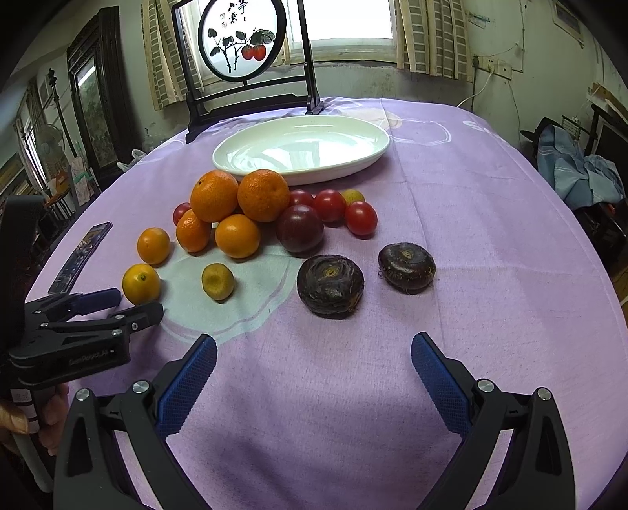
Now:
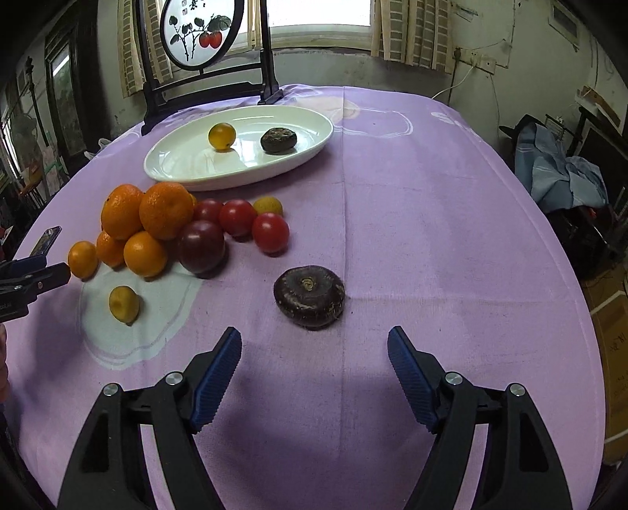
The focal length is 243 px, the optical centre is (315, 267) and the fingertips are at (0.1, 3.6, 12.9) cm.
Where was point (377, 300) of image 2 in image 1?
[456, 270]
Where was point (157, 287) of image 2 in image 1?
[251, 267]
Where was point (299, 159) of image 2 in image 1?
[367, 162]
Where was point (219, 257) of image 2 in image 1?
[320, 237]
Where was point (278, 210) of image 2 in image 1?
[363, 201]
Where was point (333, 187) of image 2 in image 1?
[399, 186]
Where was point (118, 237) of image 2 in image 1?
[208, 220]
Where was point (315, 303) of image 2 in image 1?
[418, 268]
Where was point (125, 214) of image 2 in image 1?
[221, 196]
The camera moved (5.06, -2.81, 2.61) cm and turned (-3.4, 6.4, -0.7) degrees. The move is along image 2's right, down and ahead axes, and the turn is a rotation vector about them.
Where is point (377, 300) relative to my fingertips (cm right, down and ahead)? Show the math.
Same point in image 1: (456, 270)
Lens distortion: too large to triangulate
Estimated depth ≈ 15.0 cm
Right of the camera ≈ 4.0 cm
Down from the camera ≈ 2.1 cm
Offset = (right, down, depth) - fingertips = (4.0, 2.1, 15.0) - (0.1, 3.6, 12.9) = (3.9, -1.5, 2.1) cm
Between the fingers? no
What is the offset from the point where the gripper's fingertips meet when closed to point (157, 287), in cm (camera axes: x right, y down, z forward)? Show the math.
Same point in image 1: (251, 267)
Lens distortion: too large to triangulate
Estimated depth ≈ 16.1 cm
Right of the camera ≈ -12.4 cm
Down from the camera ≈ 1.6 cm
Offset = (right, down, depth) - fingertips = (-12.4, 1.6, 16.1) - (0.1, 3.6, 12.9) = (-12.5, -2.0, 3.2) cm
Between the fingers? no
